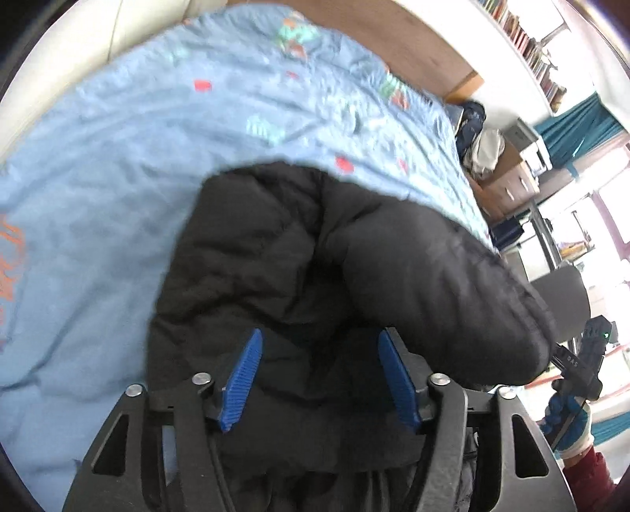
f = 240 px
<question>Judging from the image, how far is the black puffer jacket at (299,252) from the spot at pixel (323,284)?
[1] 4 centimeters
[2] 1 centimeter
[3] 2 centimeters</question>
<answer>1</answer>
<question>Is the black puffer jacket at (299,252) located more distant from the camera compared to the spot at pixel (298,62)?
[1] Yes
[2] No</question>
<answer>2</answer>
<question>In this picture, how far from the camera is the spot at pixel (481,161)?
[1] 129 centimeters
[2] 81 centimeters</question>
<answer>1</answer>
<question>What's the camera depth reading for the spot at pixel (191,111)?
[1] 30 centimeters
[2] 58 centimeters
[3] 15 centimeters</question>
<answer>1</answer>
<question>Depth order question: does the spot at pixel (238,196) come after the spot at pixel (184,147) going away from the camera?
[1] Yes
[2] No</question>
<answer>2</answer>
